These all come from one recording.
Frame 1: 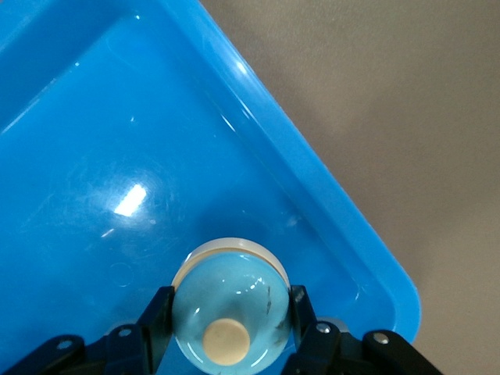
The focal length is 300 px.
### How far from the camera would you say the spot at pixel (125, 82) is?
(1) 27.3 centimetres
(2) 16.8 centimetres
(2) 16.8 centimetres

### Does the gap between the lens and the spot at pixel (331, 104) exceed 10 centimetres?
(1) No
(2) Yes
(2) Yes

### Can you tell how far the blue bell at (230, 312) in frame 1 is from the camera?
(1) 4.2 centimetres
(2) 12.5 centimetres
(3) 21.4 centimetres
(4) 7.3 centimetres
(2) 12.5 centimetres

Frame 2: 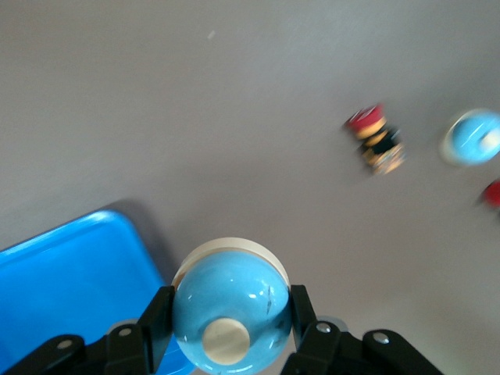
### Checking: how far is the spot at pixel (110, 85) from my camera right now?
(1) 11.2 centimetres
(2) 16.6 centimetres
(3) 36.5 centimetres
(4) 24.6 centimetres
(3) 36.5 centimetres

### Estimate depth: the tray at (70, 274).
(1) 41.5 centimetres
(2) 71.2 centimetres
(1) 41.5 centimetres

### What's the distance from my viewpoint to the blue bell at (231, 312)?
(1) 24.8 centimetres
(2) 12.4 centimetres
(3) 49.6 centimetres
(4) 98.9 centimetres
(2) 12.4 centimetres

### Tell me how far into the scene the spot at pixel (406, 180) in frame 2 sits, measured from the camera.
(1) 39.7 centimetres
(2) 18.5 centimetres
(1) 39.7 centimetres

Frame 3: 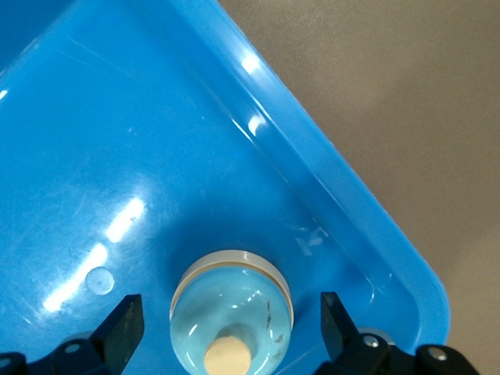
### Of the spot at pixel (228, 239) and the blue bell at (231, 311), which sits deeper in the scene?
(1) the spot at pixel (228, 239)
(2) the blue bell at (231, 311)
(1) the spot at pixel (228, 239)

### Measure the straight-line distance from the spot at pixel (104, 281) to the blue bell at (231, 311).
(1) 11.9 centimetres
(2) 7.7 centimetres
(2) 7.7 centimetres

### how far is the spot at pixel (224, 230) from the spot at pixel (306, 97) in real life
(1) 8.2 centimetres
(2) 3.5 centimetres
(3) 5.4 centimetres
(1) 8.2 centimetres

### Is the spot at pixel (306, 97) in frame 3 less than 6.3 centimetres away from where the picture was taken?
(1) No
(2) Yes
(1) No

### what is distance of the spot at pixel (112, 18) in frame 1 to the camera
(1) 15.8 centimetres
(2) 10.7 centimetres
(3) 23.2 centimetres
(1) 15.8 centimetres

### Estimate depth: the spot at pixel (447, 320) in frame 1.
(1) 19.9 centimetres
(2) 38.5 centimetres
(1) 19.9 centimetres

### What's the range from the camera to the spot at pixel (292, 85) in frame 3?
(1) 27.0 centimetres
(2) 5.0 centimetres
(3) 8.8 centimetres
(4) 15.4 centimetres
(4) 15.4 centimetres

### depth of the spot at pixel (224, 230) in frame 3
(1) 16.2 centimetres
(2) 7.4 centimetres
(1) 16.2 centimetres

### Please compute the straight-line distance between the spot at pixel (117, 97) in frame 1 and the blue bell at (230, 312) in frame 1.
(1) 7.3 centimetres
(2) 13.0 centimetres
(2) 13.0 centimetres

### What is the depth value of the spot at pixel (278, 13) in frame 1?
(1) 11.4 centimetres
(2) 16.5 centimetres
(2) 16.5 centimetres

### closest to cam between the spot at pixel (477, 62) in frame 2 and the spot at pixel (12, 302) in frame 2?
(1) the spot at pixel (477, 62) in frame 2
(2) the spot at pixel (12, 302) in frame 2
(1) the spot at pixel (477, 62) in frame 2

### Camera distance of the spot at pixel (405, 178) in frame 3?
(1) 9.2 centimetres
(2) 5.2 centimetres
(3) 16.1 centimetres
(3) 16.1 centimetres

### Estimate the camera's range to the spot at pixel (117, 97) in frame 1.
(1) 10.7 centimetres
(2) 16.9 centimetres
(2) 16.9 centimetres

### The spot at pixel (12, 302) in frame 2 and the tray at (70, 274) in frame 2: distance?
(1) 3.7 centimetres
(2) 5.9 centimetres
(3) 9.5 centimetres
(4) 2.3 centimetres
(3) 9.5 centimetres

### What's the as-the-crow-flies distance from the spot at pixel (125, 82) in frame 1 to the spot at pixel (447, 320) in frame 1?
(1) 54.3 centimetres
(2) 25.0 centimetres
(2) 25.0 centimetres

